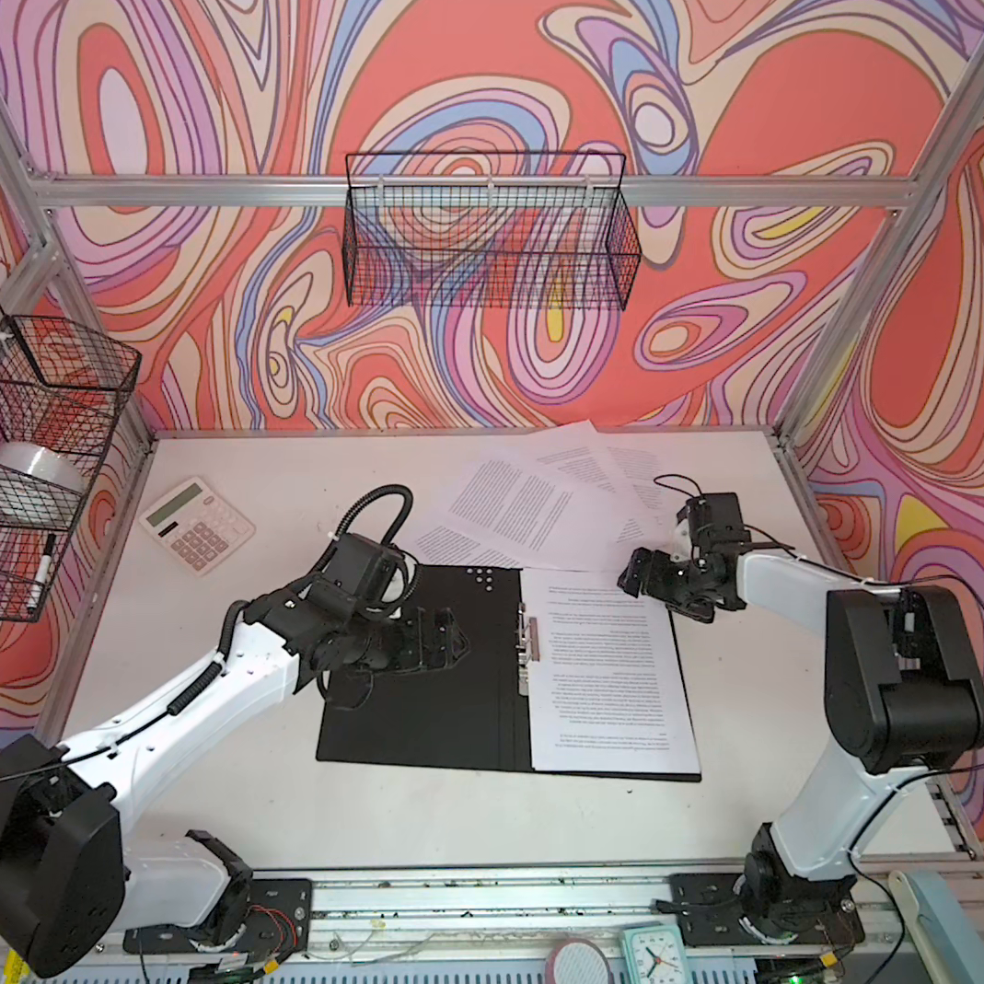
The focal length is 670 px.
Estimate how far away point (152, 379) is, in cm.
117.3
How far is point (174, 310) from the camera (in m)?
1.07
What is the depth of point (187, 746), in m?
0.48
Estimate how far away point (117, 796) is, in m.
0.42
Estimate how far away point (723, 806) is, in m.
0.84
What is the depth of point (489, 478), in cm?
117.7
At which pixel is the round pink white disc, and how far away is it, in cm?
(580, 975), 67.9 cm
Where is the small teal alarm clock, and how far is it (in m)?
(656, 959), 0.705 m
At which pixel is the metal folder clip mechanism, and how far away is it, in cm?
(528, 626), 96.8 cm
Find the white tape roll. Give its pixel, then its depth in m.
(35, 468), 0.750 m
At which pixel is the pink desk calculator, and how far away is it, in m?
(193, 520), 1.079 m
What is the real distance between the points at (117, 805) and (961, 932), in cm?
83.2
